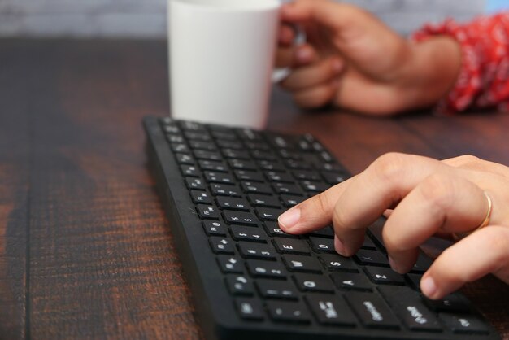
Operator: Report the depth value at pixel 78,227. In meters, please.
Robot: Its depth is about 0.43 m.
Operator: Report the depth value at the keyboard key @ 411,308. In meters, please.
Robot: Its depth is about 0.36 m.
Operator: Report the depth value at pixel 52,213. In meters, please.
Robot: Its depth is about 0.44 m.
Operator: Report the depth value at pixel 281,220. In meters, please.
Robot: Its depth is about 0.41 m.
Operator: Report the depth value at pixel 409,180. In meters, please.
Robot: Its depth is about 0.38 m.
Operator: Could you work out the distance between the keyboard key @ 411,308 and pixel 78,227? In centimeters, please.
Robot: Looks like 14 cm.
